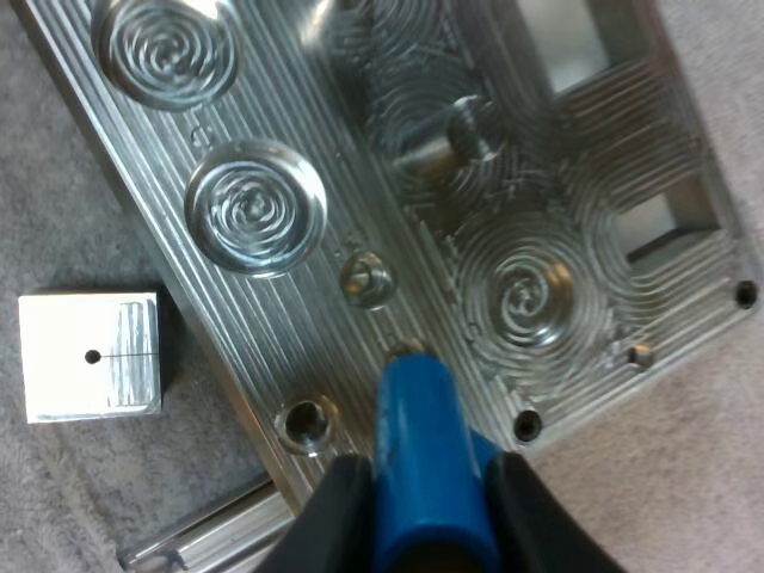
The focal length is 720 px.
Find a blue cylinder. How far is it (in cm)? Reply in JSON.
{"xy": [427, 488], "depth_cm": 9.6}
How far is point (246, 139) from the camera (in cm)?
21.2
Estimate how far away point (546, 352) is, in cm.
24.2
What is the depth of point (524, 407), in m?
0.241
